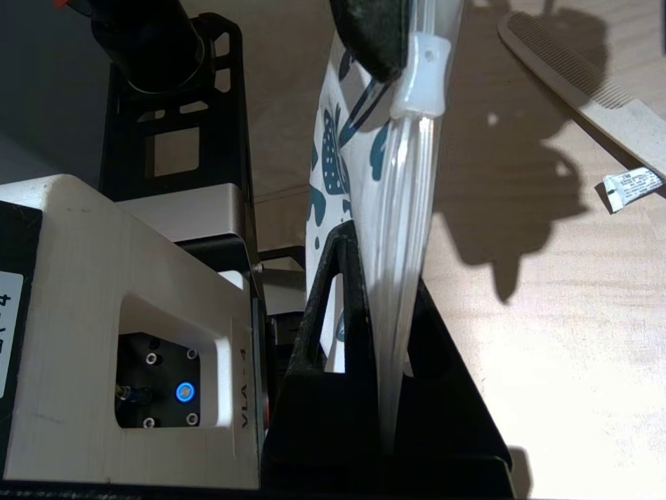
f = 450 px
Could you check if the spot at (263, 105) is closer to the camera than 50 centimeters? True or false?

false

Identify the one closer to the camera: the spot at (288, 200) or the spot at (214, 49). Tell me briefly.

The spot at (214, 49), I think.

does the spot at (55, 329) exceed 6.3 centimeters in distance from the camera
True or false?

true

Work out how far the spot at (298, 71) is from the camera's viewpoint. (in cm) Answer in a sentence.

The spot at (298, 71) sits about 127.0 centimeters away.

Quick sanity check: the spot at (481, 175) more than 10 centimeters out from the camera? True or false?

true

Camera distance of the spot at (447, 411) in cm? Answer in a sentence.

The depth is 7.1 centimeters.

